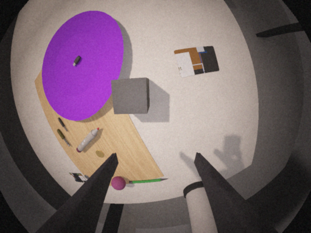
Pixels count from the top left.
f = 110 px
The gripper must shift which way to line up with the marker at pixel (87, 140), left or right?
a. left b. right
a.

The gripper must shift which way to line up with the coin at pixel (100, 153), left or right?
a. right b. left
b.

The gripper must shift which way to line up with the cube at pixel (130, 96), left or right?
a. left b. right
a.

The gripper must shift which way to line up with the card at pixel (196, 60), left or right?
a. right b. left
a.

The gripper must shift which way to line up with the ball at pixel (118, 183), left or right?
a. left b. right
a.

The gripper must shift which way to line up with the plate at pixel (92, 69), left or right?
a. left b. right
a.

